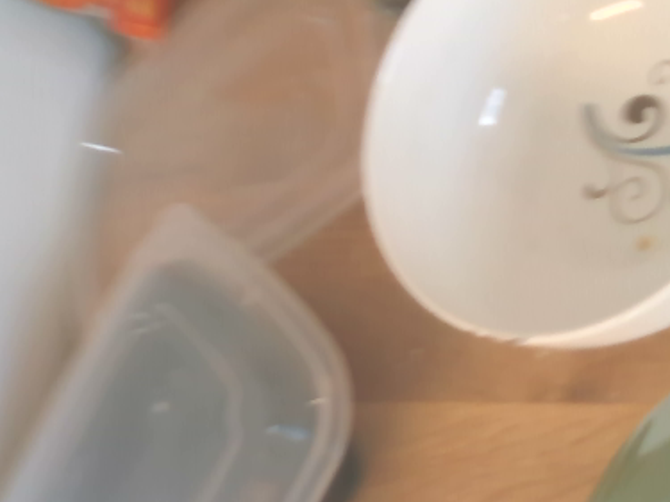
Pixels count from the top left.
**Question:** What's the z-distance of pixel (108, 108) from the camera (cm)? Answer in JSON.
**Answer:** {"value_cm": 58.8}

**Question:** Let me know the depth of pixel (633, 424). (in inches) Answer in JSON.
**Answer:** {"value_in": 13.8}

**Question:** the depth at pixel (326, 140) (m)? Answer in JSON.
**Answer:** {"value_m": 0.469}

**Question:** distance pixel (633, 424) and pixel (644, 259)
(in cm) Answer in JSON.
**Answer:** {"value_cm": 5.2}

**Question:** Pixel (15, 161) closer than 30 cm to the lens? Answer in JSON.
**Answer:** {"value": false}

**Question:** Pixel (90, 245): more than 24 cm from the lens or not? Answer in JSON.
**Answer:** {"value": true}

